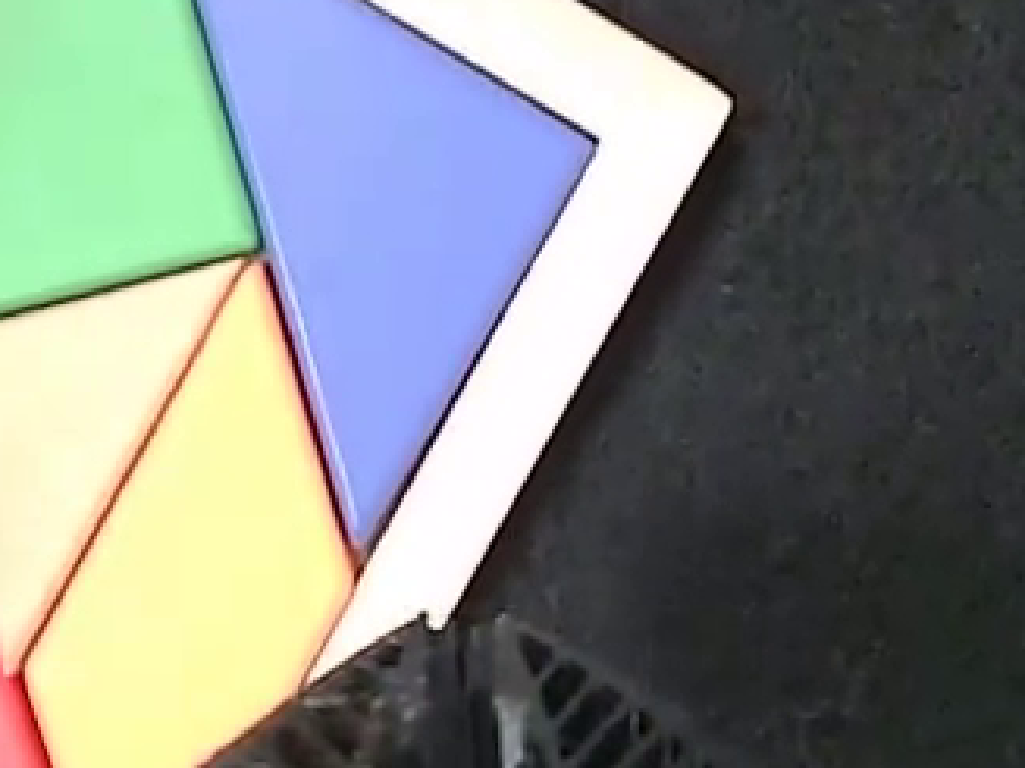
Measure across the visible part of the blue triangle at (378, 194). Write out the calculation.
Actual span ≈ 3.6 cm
Edges: (262, 227), (588, 135)
Span in pixels = sqrt((588 - 262)^2 + (227 - 135)^2) = 339 px
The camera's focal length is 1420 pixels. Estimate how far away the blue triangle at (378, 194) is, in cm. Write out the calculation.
Distance from the camera = focal length * actual span / span in pixels = 1420 * 3.6 / 339 = 15.1 cm
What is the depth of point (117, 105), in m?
0.151
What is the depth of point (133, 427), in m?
0.154
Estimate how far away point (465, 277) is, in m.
0.154
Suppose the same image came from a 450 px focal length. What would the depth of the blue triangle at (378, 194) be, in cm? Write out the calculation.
Distance from the camera = focal length * actual span / span in pixels = 450 * 3.6 / 339 = 4.8 cm
